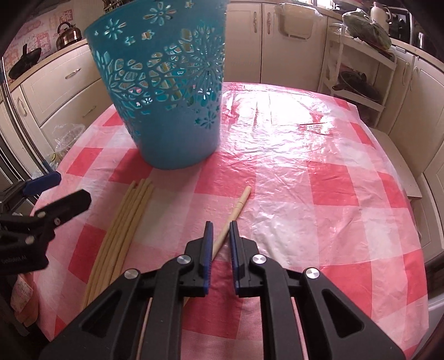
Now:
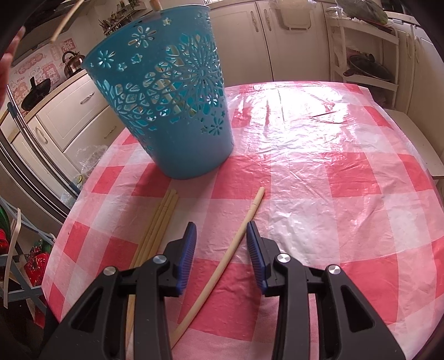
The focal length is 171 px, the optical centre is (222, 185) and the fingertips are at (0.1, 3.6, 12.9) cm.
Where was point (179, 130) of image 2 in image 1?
[172, 118]
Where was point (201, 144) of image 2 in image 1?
[191, 135]
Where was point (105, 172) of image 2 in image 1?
[82, 153]
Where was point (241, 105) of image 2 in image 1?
[230, 102]
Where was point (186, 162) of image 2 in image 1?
[172, 153]
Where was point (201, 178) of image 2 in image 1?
[184, 171]
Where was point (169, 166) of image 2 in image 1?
[154, 154]
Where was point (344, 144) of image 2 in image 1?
[328, 156]
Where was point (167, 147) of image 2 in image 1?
[156, 134]
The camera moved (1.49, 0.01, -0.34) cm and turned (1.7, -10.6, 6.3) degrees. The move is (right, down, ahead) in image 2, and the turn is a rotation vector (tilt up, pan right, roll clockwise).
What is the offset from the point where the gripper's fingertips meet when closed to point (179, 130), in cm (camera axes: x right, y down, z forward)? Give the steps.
Same point in image 1: (172, 118)
Lens distortion: too large to triangulate
Depth by eye ≈ 13.5 cm
Right of the camera ≈ -3.6 cm
Down from the camera ≈ -4.6 cm
Offset = (right, down, depth) - fingertips = (-3.6, -4.6, 13.5) - (0.1, 3.6, 12.9) = (-3.7, -8.2, 0.6) cm
Would closing now pinch that exact spot? no
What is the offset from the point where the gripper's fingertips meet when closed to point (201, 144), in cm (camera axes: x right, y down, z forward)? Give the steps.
Same point in image 1: (191, 135)
Lens distortion: small
Corrected for the turn = (191, 135) rotated by (-1.7, 10.6, -6.3) degrees = (218, 143)
Parallax in x = 218 - 201 = 17 px
Pixels from centre = 218 - 222 = -4 px
Depth = (focal length × move right - pixels from centre × move ahead) / parallax = (171 × 1.49 - (-4) × (-0.34)) / 17 = (254.79 - 1.36) / 17 = 253.43 / 17 = 14.9 cm
Right of the camera = (x - centre x) × depth / focal length = (201 - 222) × 14.9 / 171 = -1.8 cm
Down from the camera = (y - centre y) × depth / focal length = (144 - 185) × 14.9 / 171 = -3.6 cm
Offset = (right, down, depth) - fingertips = (-1.8, -3.6, 14.9) - (0.1, 3.6, 12.9) = (-1.9, -7.2, 2.0) cm
Would closing now pinch that exact spot? no
